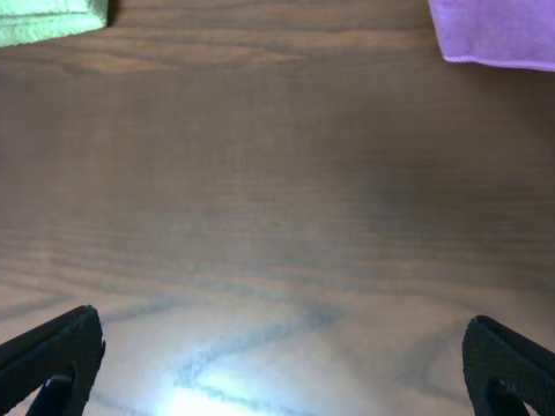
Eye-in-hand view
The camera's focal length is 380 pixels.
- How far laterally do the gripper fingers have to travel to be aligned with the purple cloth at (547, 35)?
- It's 163 mm to the right.
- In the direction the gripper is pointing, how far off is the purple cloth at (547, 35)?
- 182 mm in the pointing direction.
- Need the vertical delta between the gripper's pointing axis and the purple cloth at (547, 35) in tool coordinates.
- Shift 72 mm up to line up.
